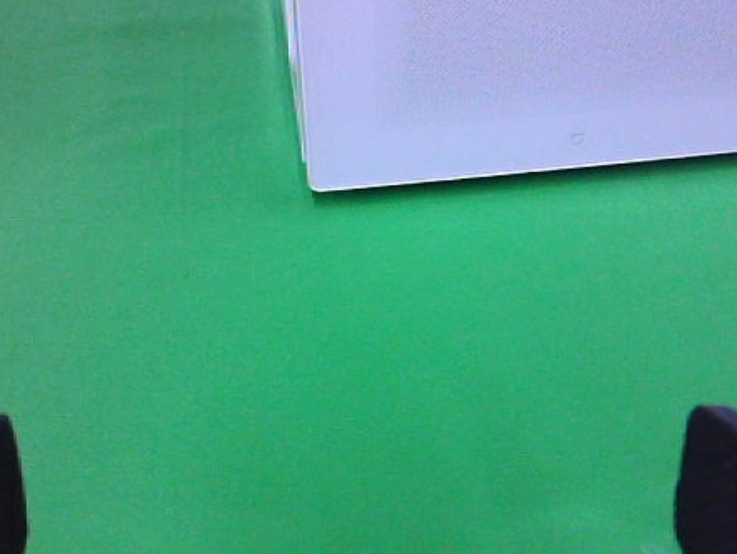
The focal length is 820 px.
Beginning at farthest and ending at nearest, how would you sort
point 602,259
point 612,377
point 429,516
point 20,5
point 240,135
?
point 20,5 → point 240,135 → point 602,259 → point 612,377 → point 429,516

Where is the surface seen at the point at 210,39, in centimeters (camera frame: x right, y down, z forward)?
(-13.1, -19.7, 67.6)

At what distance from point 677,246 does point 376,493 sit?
25.4 centimetres

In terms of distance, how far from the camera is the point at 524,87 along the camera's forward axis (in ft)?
1.65

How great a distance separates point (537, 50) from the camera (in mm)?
487

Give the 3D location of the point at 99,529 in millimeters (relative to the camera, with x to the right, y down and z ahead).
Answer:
(-129, 121, 398)

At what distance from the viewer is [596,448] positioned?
0.43 meters

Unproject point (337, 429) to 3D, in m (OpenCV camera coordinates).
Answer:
(-0.016, 0.080, 0.434)

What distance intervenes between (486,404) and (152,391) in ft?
0.59

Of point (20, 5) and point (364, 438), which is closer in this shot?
point (364, 438)

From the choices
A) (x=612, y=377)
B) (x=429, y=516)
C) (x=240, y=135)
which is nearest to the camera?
(x=429, y=516)

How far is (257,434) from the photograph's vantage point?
432 mm

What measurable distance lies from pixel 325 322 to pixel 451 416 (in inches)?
3.66

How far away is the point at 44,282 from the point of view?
50.2 centimetres

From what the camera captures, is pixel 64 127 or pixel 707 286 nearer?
pixel 707 286

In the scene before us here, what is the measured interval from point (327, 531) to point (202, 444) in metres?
0.08

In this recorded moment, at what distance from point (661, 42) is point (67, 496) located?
1.371ft

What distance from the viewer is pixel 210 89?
63.1 cm

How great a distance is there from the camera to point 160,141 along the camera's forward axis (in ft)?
1.94

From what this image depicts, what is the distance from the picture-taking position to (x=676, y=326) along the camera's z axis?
48.0 centimetres

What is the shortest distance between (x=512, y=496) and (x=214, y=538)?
0.14 meters

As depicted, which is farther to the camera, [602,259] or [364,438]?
[602,259]

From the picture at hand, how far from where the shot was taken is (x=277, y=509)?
404mm
